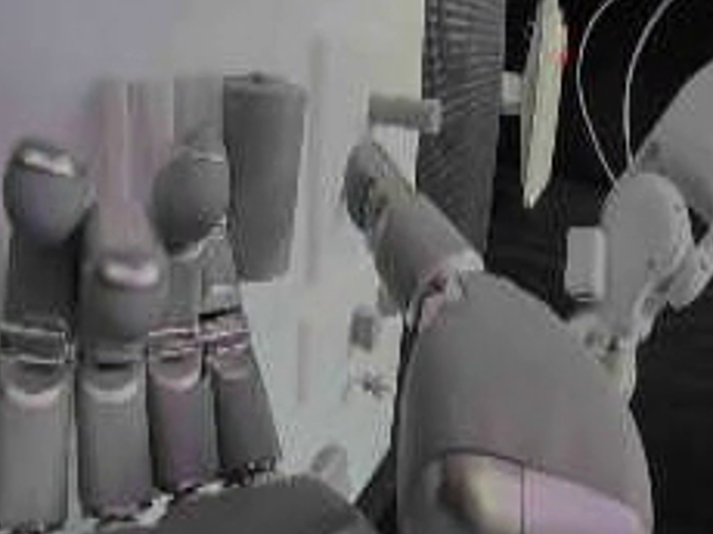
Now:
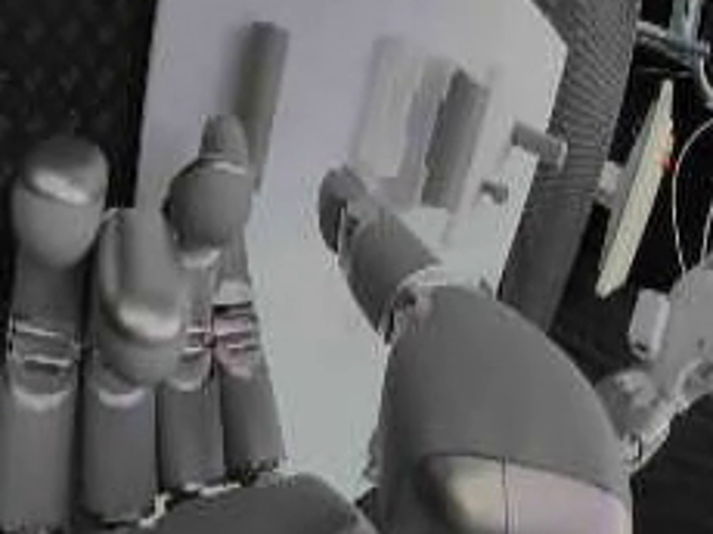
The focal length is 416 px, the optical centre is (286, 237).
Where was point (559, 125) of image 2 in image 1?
[435, 70]
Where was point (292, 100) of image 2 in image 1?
out of view
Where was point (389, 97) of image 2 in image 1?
[138, 169]
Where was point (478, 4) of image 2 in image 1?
out of view
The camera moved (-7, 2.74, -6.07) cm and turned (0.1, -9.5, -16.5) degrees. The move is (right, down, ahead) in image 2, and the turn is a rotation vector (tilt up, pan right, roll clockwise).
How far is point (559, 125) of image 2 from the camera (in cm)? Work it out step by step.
Same point in image 1: (435, 70)
Lens distortion: too large to triangulate
Estimated depth ~ 38.9 cm
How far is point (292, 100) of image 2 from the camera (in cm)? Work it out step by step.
Same point in image 1: out of view, so can't triangulate
Estimated depth ~ 17.2 cm
